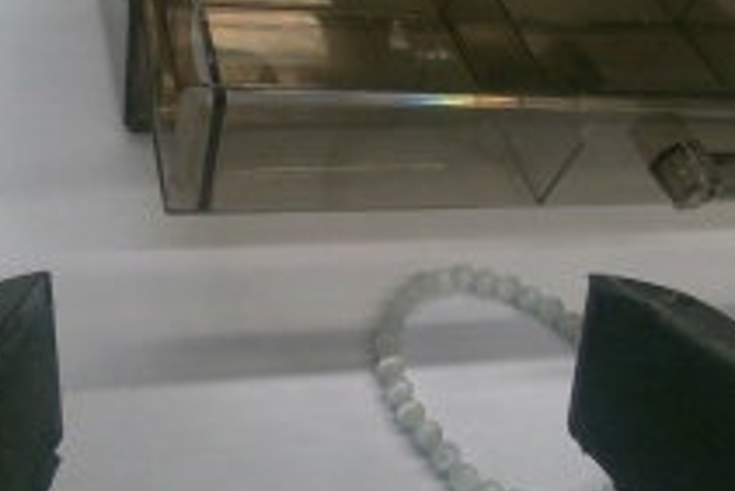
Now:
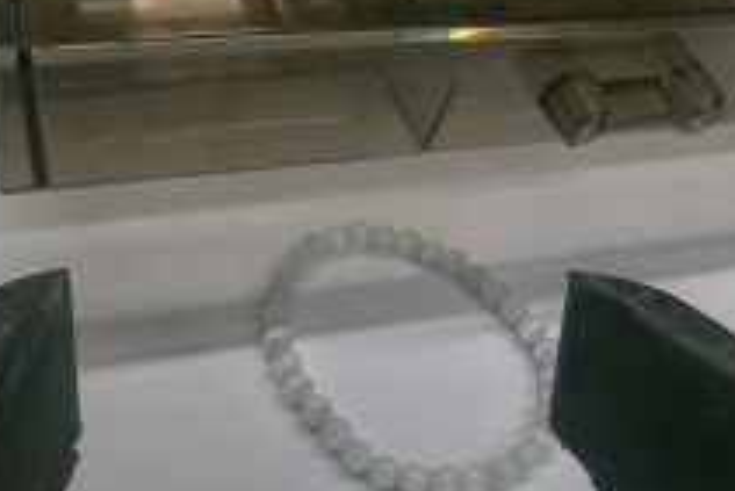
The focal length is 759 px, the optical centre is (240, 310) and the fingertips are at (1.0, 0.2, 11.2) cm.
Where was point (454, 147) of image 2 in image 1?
[568, 203]
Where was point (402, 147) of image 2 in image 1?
[518, 200]
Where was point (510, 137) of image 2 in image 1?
[622, 198]
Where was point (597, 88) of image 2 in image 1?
[708, 159]
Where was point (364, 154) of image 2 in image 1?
[481, 204]
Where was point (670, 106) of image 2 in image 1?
out of view
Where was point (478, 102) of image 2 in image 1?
[595, 164]
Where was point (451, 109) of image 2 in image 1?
[571, 169]
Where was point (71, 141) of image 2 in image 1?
[228, 171]
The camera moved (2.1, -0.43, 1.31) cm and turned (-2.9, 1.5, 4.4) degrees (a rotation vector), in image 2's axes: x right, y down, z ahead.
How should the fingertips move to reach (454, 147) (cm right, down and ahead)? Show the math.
In image 1: (568, 203)
Lens distortion: small
Without the rotation = (568, 203) rotated by (2.9, -1.5, -4.4) degrees = (537, 141)
Shift in x = 537 - 454 = 83 px
Pixels from centre = 537 - 240 = 297 px
Depth = (focal length * move right - pixels from centre * move ahead) / shift = (759 * 2.1 - 297 * 1.31) / 83 = (1593.9 - 389.07) / 83 = 1204.83 / 83 = 14.5 cm
Right of the camera = (x - centre x) * depth / focal length = (454 - 240) * 14.5 / 759 = 4.1 cm
Down from the camera = (y - centre y) * depth / focal length = (147 - 310) * 14.5 / 759 = -3.1 cm
From the fingertips = (right, down, depth) - fingertips = (4.1, -3.1, 14.5) - (1.0, 0.2, 11.2) = (3.1, -3.3, 3.3) cm
If I closed now, would that point be between the fingertips? no
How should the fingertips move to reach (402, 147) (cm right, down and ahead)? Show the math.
In image 1: (518, 200)
Lens distortion: small
Without the rotation = (518, 200) rotated by (2.9, -1.5, -4.4) degrees = (487, 141)
Shift in x = 487 - 402 = 85 px
Pixels from centre = 487 - 240 = 247 px
Depth = (focal length * move right - pixels from centre * move ahead) / shift = (759 * 2.1 - 247 * 1.31) / 85 = (1593.9 - 323.57) / 85 = 1270.33 / 85 = 14.9 cm
Right of the camera = (x - centre x) * depth / focal length = (402 - 240) * 14.9 / 759 = 3.2 cm
Down from the camera = (y - centre y) * depth / focal length = (147 - 310) * 14.9 / 759 = -3.2 cm
From the fingertips = (right, down, depth) - fingertips = (3.2, -3.2, 14.9) - (1.0, 0.2, 11.2) = (2.2, -3.4, 3.7) cm
If I closed now, would that point be between the fingertips? no
